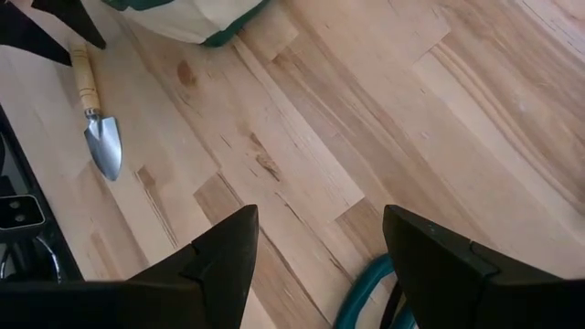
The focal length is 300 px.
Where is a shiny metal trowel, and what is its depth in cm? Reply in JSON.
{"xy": [102, 136], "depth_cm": 33.1}
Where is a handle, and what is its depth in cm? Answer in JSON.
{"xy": [79, 58], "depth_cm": 34.0}
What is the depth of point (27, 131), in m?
0.39
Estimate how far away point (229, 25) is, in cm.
25.6
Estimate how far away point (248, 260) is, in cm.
9.1
